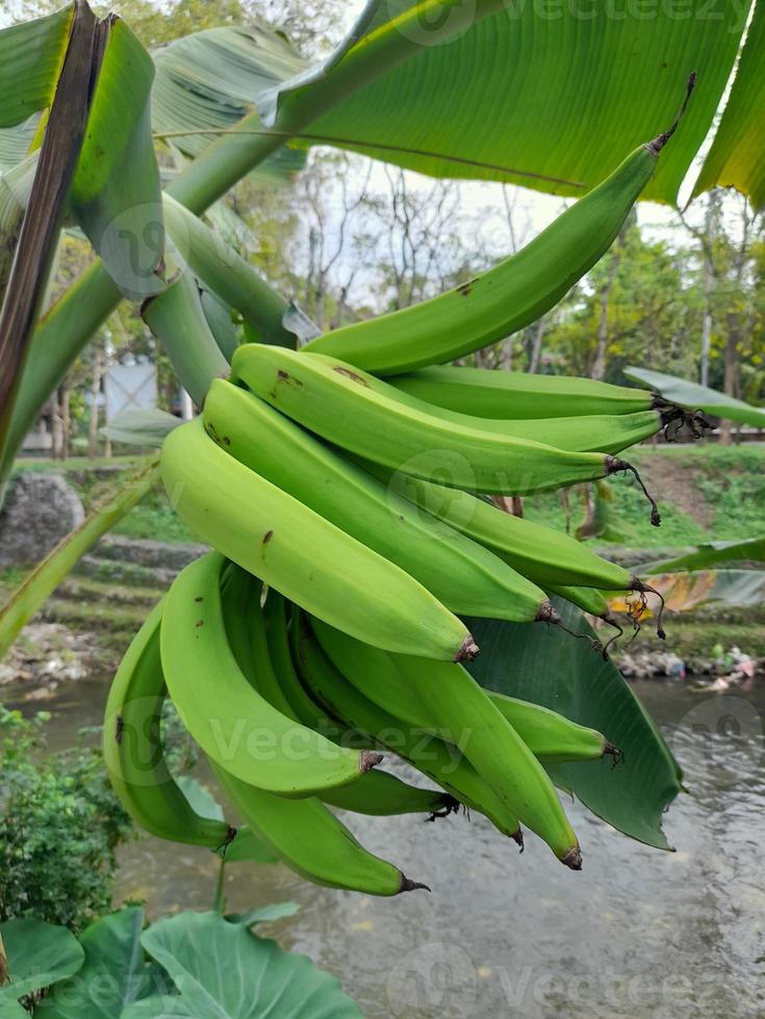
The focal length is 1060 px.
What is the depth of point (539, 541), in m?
0.568
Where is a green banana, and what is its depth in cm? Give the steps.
Location: (405, 427)
Edges: (233, 368), (630, 468)
Size in pixels = √((630 - 233)² + (468 - 368)²) = 409 px
Physical size ≈ 21.8 cm
Distance = focal length × physical size / size in pixels = 1060 × 21.8 / 409 = 56.5 cm
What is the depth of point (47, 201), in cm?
61.1
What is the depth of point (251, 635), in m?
0.648
